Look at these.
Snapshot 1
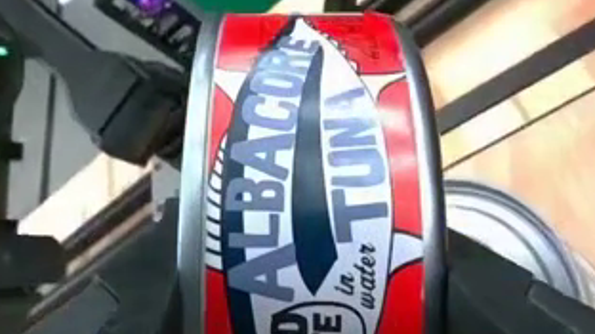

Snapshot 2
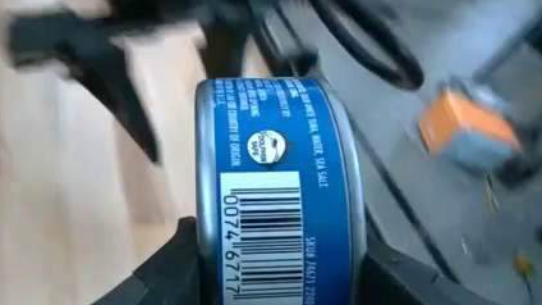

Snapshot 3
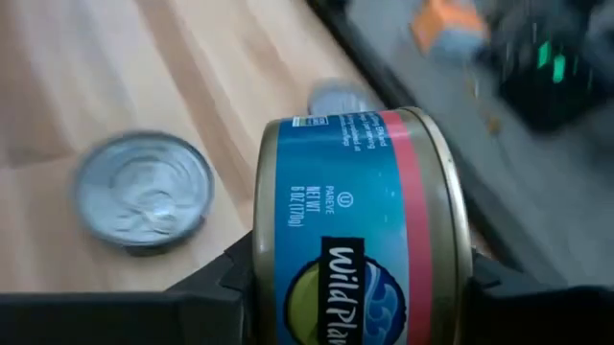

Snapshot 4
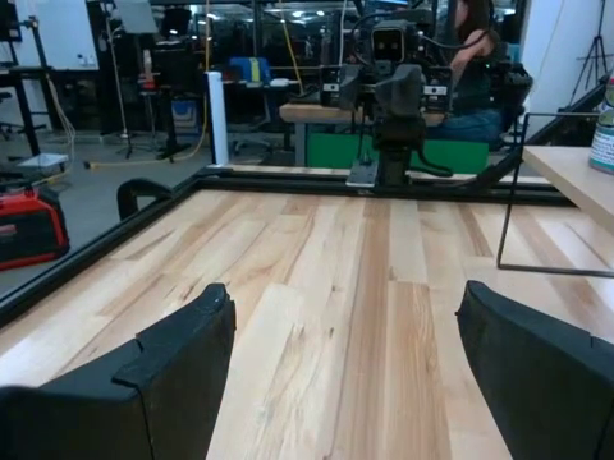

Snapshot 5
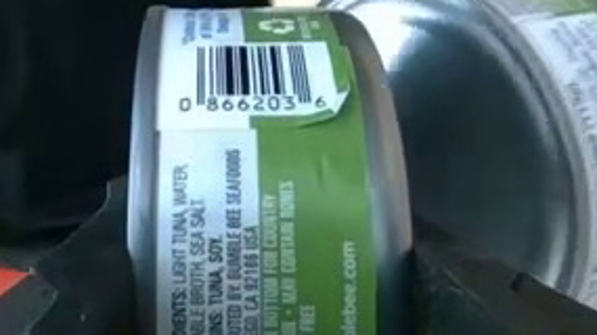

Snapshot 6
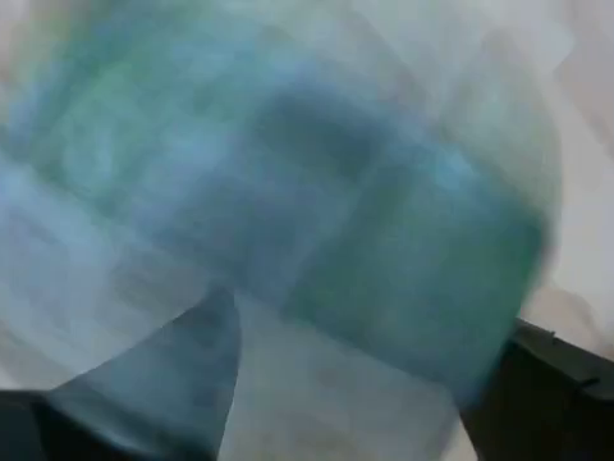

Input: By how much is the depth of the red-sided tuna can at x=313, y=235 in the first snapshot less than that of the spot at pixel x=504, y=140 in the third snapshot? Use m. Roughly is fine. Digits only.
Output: 2.06
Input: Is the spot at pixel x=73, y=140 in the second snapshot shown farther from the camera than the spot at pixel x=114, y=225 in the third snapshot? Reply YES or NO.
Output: YES
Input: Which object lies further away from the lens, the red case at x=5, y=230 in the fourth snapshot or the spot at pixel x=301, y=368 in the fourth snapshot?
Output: red case at x=5, y=230 in the fourth snapshot
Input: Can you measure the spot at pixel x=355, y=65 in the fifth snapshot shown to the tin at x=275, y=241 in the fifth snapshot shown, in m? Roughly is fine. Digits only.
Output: 0.03
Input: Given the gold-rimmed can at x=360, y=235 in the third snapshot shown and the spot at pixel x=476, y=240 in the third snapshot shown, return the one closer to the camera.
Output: gold-rimmed can at x=360, y=235 in the third snapshot shown
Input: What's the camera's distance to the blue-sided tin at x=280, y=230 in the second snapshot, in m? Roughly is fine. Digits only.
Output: 0.08
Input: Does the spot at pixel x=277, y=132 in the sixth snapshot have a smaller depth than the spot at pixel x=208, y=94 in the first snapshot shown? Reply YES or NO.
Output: NO
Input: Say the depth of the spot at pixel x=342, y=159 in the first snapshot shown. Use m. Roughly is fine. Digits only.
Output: 0.08
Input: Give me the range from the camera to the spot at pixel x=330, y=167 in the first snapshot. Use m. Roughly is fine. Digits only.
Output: 0.08
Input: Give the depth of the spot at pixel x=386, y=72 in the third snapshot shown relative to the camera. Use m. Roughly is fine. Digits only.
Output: 0.41
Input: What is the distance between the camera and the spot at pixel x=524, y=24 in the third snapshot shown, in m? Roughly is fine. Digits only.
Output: 2.55
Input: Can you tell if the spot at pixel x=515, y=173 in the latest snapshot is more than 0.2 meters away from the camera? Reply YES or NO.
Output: NO
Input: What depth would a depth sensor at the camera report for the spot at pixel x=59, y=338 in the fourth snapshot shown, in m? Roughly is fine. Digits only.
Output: 0.34
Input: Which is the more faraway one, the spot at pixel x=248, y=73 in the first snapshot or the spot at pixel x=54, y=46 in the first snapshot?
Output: spot at pixel x=54, y=46 in the first snapshot
